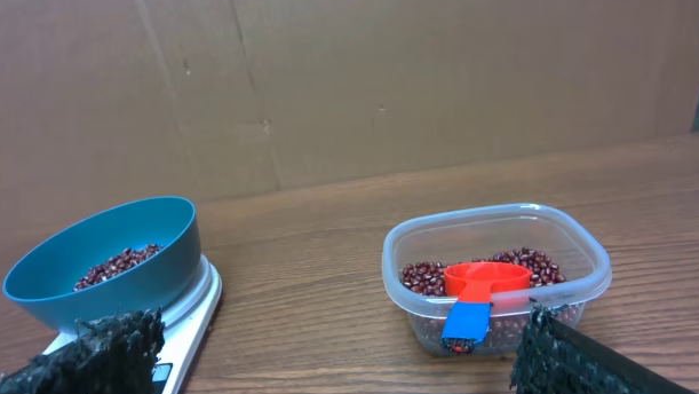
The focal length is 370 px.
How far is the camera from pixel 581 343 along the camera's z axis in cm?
7.6

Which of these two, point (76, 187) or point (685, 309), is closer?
point (685, 309)

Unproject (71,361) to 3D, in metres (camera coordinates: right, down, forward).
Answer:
(-0.050, 0.029, 0.065)

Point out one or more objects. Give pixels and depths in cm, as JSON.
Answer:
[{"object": "blue bowl", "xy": [101, 265], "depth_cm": 40.6}, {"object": "red scoop", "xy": [483, 284], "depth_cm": 25.6}, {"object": "white scale", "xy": [192, 322], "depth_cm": 34.6}]

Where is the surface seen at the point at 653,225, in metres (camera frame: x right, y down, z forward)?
(0.319, 0.029, 0.391)

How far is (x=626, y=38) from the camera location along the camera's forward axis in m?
0.52

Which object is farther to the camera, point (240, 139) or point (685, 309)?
point (240, 139)

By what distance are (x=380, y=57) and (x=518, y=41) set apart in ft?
0.65

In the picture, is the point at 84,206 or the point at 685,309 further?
the point at 84,206

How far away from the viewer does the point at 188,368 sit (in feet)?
1.08

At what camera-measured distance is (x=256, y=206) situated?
23.88 inches

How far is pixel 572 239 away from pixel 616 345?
0.08m

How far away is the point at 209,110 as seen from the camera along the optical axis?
597mm

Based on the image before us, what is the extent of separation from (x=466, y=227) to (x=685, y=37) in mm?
476

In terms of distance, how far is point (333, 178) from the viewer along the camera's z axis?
2.091 feet

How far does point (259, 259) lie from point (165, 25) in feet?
1.24

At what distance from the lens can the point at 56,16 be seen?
543 mm

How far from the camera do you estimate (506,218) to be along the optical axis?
33.6 centimetres
